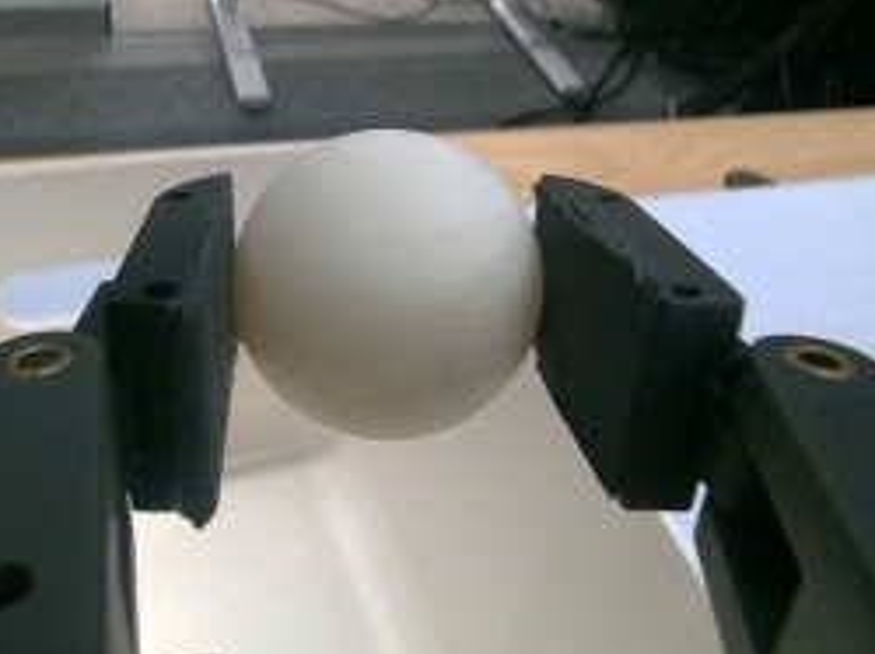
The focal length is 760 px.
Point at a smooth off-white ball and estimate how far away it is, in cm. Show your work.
Location: (390, 260)
Opposite edges: (388, 131), (388, 438)
Apparent size = 438 − 131 = 307 px
Physical size ≈ 4.5 cm
Depth = focal length × physical size / apparent size = 760 × 4.5 / 307 = 11.1 cm
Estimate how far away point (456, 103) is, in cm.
180.3
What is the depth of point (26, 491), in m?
0.06
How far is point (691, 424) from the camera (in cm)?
8.6
